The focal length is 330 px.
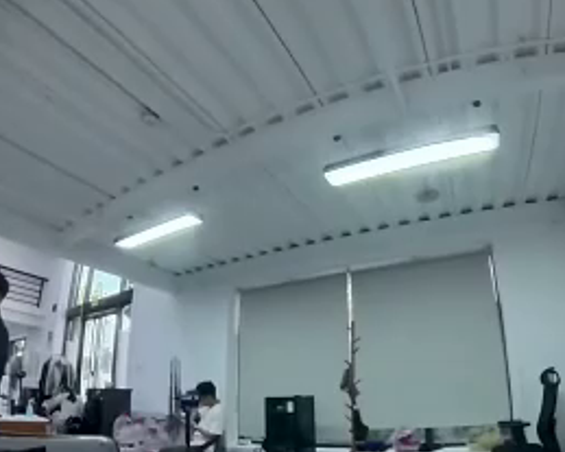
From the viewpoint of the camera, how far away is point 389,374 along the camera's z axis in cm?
330.8

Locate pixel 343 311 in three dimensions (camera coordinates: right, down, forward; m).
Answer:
(0.730, 1.035, 3.935)

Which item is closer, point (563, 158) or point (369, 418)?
point (563, 158)

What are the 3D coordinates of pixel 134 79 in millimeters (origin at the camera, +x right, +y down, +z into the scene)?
(-990, -976, 2227)

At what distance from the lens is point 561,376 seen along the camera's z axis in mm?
2175

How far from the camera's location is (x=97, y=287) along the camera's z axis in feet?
17.894

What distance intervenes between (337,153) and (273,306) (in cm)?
248.1

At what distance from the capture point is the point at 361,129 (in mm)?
2516

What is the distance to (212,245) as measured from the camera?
449.6cm

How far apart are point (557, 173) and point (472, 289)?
1525 millimetres

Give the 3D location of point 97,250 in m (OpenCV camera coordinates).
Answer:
(-2.487, 0.225, 4.430)

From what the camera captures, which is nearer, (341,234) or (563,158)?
(563,158)

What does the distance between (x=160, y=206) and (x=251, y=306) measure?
6.225 feet

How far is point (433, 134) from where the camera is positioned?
7.989ft

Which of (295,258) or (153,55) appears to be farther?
(295,258)

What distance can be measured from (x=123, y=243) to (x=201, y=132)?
5.166 ft

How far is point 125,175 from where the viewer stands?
3.201m

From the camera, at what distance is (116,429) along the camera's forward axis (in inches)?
153.23

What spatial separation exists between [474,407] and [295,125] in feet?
10.384

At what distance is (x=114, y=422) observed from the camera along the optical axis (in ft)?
13.674

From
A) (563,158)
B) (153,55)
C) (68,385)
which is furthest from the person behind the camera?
(68,385)

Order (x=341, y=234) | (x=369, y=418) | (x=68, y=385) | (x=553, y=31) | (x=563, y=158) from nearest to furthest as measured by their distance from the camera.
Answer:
(x=553, y=31)
(x=563, y=158)
(x=369, y=418)
(x=341, y=234)
(x=68, y=385)

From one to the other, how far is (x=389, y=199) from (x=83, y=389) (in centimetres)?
545.9
